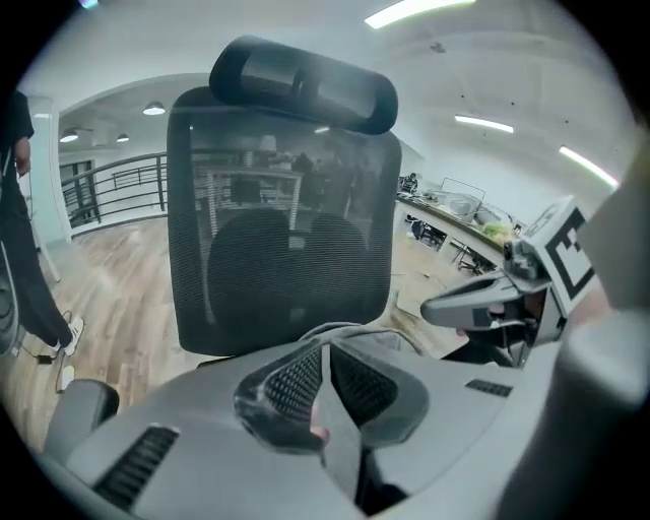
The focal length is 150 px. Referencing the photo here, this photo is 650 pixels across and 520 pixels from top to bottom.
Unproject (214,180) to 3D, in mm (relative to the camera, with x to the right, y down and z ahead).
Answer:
(-174, -129, 197)

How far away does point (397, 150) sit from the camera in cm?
32.5

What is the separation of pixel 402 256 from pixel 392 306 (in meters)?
1.186

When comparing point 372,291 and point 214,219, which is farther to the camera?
point 372,291

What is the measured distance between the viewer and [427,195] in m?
0.807

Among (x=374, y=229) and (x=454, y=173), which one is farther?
(x=454, y=173)

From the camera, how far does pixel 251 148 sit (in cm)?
21.0

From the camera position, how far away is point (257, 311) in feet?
0.839

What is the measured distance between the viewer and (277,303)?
270 millimetres

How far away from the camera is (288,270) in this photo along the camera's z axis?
0.270m

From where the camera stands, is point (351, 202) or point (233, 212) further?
point (351, 202)

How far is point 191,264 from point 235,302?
95 millimetres

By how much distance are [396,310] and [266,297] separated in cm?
140.8

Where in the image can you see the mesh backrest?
(284,244)

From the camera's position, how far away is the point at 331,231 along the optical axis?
0.966ft

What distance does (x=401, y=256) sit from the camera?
2.272 m

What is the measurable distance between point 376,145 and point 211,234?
0.387m

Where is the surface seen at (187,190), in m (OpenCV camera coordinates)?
(-0.216, -0.112, 0.181)
